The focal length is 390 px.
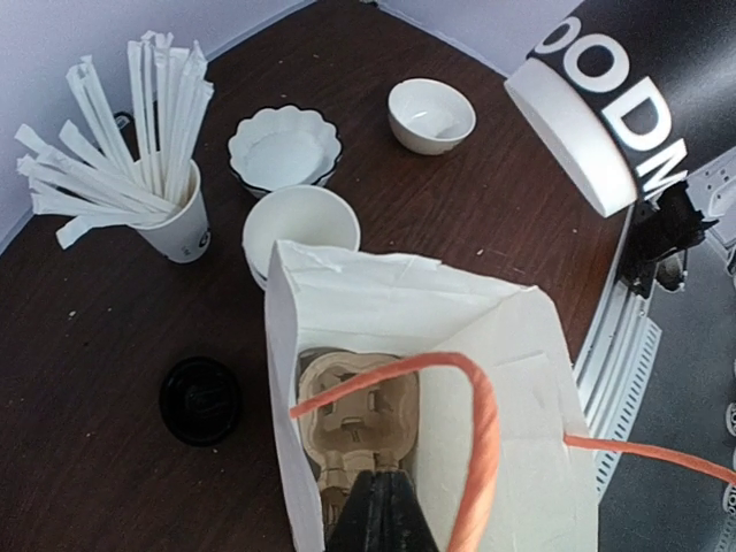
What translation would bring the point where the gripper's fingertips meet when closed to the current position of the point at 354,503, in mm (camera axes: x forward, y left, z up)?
(-18, 6, 6)

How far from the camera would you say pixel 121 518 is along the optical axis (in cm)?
29.6

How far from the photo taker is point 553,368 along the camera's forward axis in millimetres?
159

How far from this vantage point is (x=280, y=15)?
588mm

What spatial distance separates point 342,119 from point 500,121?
257 mm

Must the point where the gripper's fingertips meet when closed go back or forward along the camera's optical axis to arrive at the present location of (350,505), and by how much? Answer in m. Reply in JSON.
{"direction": "back", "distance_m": 0.019}

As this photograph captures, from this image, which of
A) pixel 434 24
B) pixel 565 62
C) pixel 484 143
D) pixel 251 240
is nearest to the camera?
pixel 565 62

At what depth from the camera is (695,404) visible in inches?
17.77

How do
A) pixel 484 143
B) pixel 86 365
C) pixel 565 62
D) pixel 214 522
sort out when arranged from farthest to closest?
1. pixel 484 143
2. pixel 86 365
3. pixel 214 522
4. pixel 565 62

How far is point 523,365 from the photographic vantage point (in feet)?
0.566

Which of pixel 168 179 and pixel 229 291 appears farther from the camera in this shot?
pixel 229 291

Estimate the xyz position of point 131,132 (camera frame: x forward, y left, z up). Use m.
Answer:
(0.453, 0.359, 0.225)

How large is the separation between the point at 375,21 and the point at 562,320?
62.0 centimetres

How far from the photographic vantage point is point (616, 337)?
0.466m

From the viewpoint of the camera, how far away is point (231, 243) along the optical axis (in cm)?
42.2

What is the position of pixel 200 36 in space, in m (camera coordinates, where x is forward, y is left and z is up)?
(0.497, 0.293, 0.413)

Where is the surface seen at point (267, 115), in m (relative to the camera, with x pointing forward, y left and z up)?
(0.447, 0.142, 0.219)

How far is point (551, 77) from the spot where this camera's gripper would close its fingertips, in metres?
0.124

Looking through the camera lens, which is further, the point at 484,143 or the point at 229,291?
the point at 484,143

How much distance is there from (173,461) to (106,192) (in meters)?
0.266

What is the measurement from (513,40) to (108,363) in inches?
32.38

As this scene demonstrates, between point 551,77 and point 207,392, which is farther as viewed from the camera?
point 207,392

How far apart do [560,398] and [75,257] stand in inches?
20.41

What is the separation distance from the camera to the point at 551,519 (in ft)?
0.492

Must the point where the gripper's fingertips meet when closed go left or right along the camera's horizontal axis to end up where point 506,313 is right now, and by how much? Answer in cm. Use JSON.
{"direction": "right", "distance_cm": 6.3}

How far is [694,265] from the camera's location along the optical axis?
549mm
